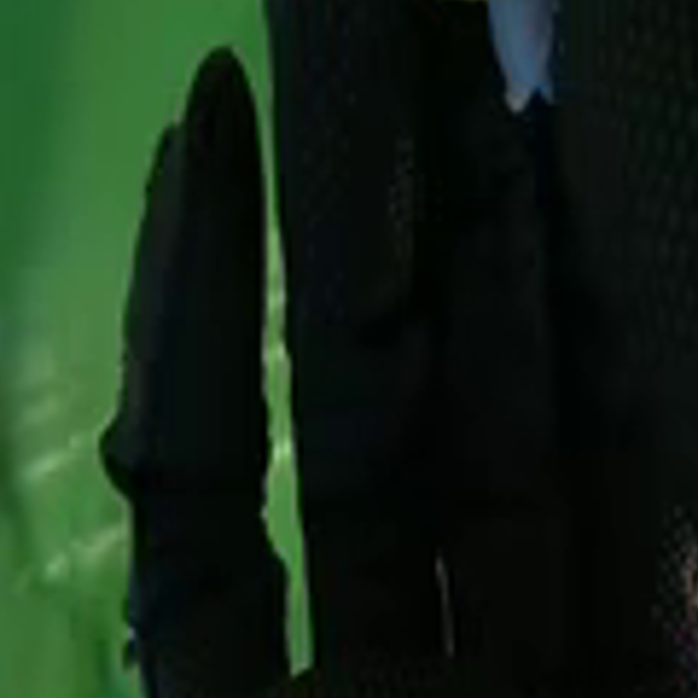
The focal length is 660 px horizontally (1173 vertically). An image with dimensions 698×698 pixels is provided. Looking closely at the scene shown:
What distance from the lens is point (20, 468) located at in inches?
50.22

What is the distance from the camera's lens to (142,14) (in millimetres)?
1198

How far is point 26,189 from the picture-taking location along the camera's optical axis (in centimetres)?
121.9

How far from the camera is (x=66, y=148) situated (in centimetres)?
121.8

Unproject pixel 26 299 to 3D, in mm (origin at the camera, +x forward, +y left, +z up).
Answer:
(1243, 556, 48)

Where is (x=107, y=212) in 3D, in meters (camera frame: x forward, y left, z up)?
(1.242, 0.420, 0.136)

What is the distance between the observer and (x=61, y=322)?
1.26 m

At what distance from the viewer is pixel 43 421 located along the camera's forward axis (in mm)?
1273

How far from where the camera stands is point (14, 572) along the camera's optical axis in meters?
1.30

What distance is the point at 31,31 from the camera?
1.19 meters

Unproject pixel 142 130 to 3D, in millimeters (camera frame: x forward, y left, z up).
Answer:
(1228, 357, 217)

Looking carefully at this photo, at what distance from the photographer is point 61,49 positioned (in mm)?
1194
